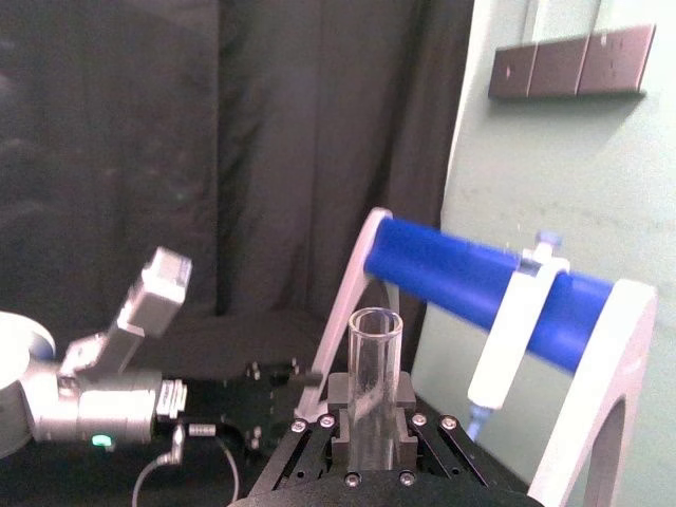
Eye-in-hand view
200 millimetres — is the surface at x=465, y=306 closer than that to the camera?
Nope
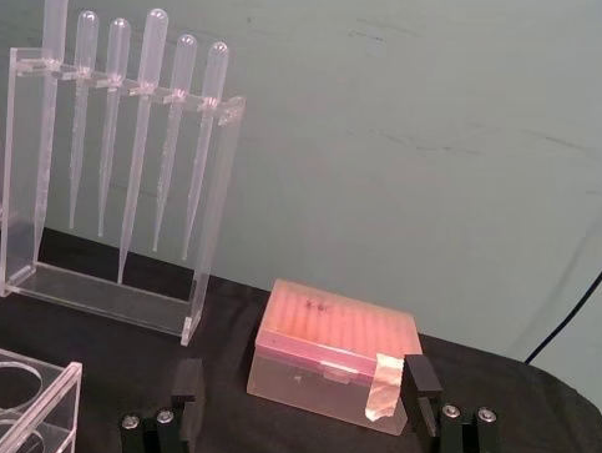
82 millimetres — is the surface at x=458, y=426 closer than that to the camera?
Nope
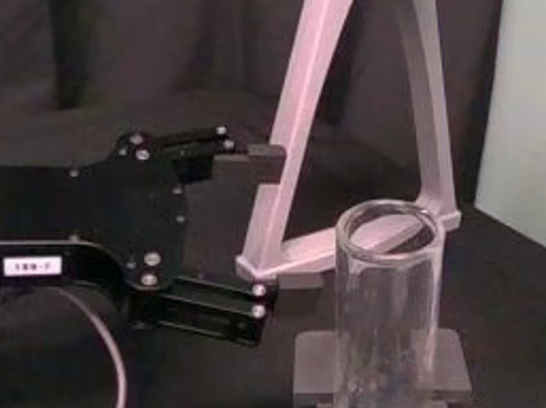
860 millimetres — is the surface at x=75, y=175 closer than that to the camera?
Yep
